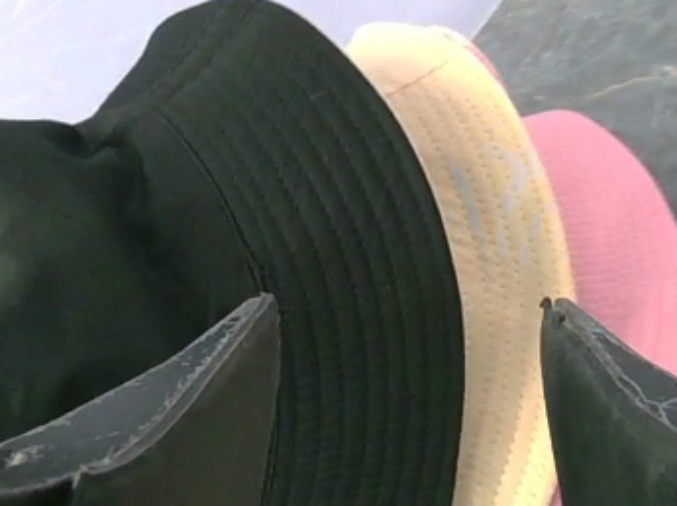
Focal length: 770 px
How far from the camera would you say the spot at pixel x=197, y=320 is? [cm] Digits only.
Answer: 20.9
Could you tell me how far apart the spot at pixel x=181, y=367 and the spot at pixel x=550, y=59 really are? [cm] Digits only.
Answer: 53.1
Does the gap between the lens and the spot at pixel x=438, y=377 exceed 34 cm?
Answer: No
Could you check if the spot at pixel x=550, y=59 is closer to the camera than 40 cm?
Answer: No
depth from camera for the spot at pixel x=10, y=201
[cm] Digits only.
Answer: 21.2
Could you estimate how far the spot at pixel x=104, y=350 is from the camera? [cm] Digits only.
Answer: 20.3
